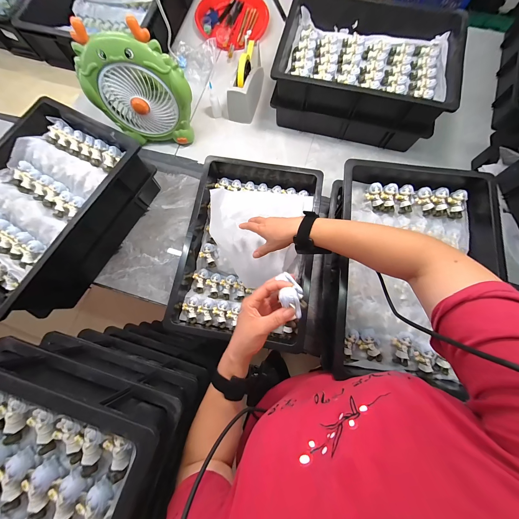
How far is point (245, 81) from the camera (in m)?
0.625
